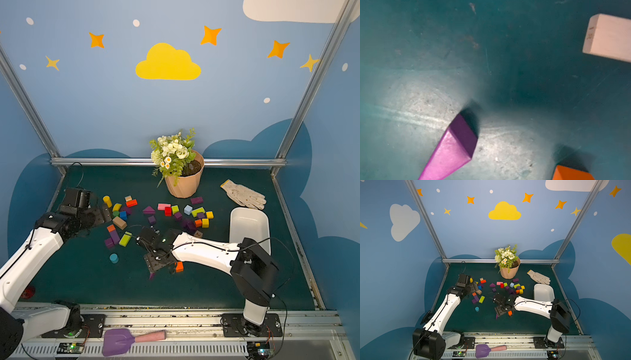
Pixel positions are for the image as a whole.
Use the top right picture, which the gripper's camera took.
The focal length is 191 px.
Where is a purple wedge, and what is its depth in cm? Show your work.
Pixel: (452, 153)
Edge pixels: (435, 149), (463, 165)
Size in the image = sqrt((463 - 435)^2 + (165 - 149)^2) = 32 px
Actual size: about 2.2 cm
Distance = focal length * actual size / size in the image = 191 * 2.2 / 32 = 13.1 cm
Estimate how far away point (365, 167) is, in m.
0.160
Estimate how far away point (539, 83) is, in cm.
14.9
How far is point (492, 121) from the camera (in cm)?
15.3
